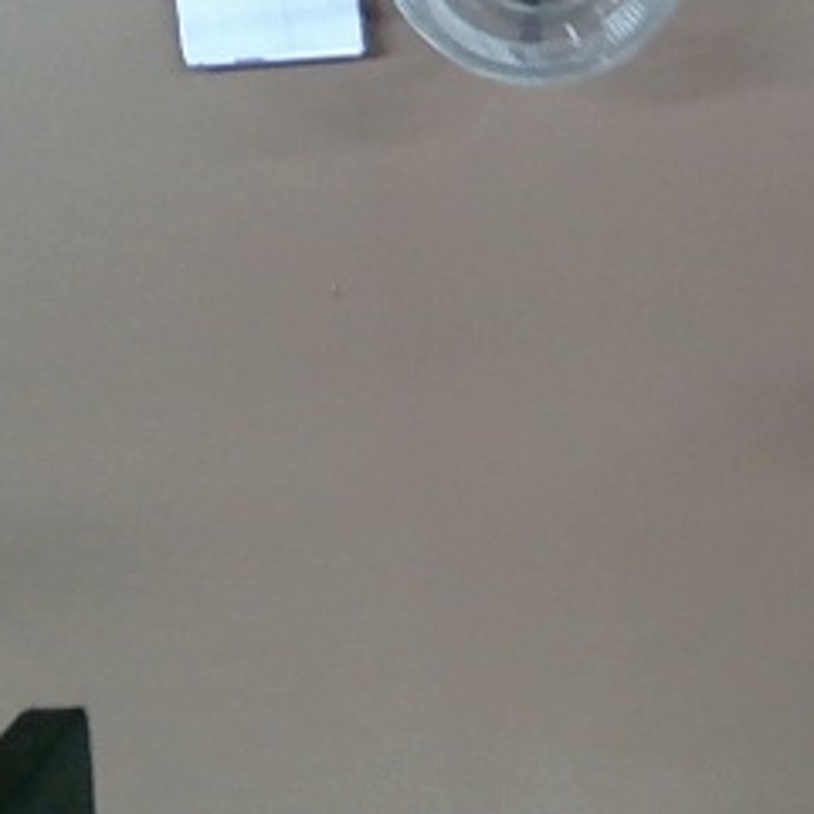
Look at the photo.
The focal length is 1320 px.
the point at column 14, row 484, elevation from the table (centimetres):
0.0
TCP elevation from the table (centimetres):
41.0
